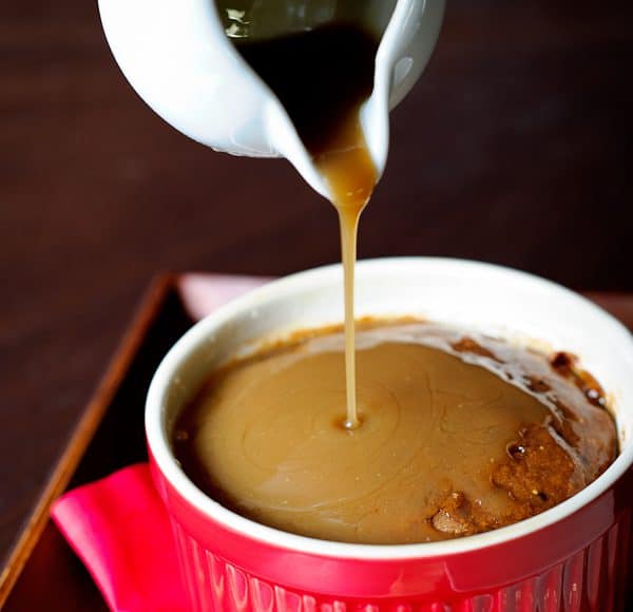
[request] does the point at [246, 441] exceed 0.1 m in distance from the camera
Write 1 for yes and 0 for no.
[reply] 1
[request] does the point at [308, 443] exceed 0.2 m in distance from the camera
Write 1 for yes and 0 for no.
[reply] 1
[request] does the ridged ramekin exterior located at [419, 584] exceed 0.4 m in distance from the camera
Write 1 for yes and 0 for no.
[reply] 0
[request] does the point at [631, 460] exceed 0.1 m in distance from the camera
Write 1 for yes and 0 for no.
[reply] 1
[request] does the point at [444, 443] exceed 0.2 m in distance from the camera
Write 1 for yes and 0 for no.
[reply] 1
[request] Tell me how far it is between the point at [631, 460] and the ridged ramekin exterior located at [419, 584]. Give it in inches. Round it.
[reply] About 2 in.
